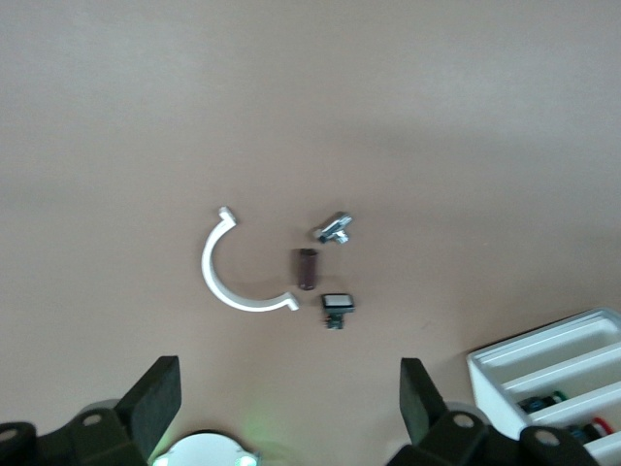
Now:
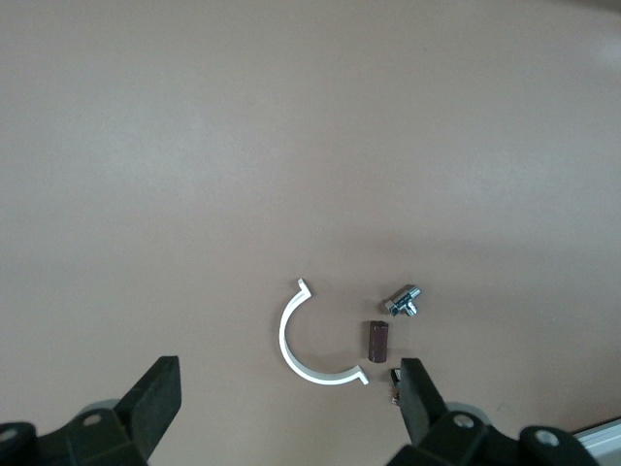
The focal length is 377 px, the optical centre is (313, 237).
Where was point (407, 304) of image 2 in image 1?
[336, 232]
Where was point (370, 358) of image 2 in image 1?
[299, 285]
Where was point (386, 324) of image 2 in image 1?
[316, 252]
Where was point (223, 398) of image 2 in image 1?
[152, 326]
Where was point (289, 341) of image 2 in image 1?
[216, 270]
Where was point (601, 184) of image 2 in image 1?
[548, 104]
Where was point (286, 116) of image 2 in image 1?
[193, 13]
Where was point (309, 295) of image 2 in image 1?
[233, 224]
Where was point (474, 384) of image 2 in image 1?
[403, 307]
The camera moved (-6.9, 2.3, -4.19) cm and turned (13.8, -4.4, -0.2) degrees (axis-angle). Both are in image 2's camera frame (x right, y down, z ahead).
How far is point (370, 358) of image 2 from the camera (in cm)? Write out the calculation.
Same point in image 1: (299, 285)
Lens distortion: small
With the camera's turn undone = (299, 285) rotated by (-13.8, 4.4, 0.2) degrees = (328, 382)
Disparity in x = 328 - 370 = -42 px
Pixels from centre = 328 - 313 = 15 px
Depth = (focal length · move right - pixels from centre · move ahead) / disparity = (377 · (-6.9) - 15 · (-4.19)) / (-42) = (-2601.3 - (-62.85)) / (-42) = -2538.45 / (-42) = 60.4 cm
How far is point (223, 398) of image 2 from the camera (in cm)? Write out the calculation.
Same point in image 1: (152, 326)
Lens distortion: small
With the camera's turn undone = (152, 326) rotated by (-13.8, 4.4, 0.2) degrees = (172, 425)
Disparity in x = 172 - 223 = -51 px
Pixels from centre = 172 - 313 = -141 px
Depth = (focal length · move right - pixels from centre · move ahead) / disparity = (377 · (-6.9) - (-141) · (-4.19)) / (-51) = (-2601.3 - 590.79) / (-51) = -3192.09 / (-51) = 62.6 cm
